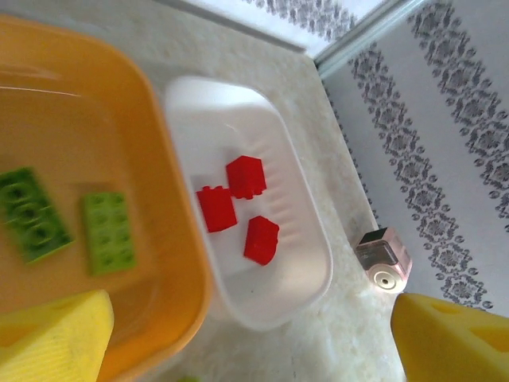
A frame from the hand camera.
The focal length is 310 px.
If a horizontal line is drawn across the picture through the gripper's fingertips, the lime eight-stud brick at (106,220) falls above it.
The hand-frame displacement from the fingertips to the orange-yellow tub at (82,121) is 15.2 cm to the left, 0.8 cm up and 20.8 cm forward.
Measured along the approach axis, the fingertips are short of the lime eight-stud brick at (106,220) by 13.9 cm.
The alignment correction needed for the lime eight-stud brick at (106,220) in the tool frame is 11.3 cm to the left and 5.4 cm down.
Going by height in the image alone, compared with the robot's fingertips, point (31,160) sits higher.
